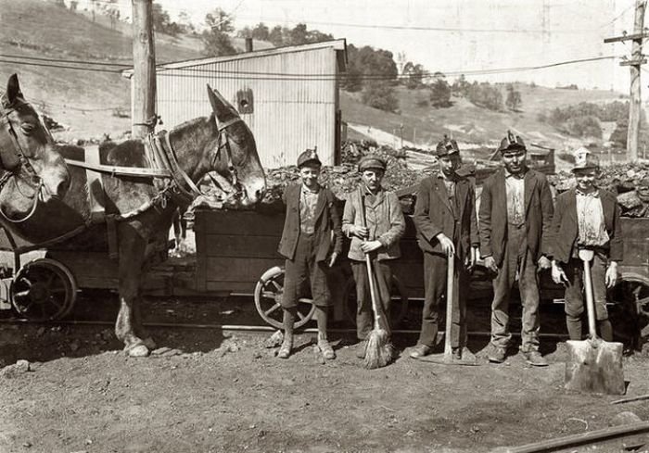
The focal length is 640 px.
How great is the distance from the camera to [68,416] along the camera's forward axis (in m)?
4.81

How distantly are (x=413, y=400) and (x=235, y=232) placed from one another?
2.68 m

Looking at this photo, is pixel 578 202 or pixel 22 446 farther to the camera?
pixel 578 202

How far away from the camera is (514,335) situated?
694 cm

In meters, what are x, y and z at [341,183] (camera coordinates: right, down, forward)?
(0.46, -1.15, 17.25)

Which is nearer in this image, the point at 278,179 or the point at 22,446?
the point at 22,446

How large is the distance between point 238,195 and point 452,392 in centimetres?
270

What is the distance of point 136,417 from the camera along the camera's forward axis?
4.82 metres

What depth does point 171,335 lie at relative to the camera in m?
6.89

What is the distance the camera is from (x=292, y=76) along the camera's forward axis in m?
23.0

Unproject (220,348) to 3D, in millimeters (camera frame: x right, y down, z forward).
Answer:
(-1075, 1261, 6582)

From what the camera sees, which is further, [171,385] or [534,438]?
[171,385]

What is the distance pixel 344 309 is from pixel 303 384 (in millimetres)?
1416

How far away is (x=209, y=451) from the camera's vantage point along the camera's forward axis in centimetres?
423

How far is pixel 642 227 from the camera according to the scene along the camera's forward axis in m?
6.57

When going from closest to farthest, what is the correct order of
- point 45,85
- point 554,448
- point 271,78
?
point 554,448 < point 271,78 < point 45,85

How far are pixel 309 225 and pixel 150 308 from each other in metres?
2.60

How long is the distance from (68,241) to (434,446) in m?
4.16

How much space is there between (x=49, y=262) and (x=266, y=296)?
224cm

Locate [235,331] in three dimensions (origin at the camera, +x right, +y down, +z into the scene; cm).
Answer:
(-97, 115, 699)

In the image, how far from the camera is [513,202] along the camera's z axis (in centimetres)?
615

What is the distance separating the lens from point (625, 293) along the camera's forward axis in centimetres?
669

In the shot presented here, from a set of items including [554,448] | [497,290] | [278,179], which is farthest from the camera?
[278,179]
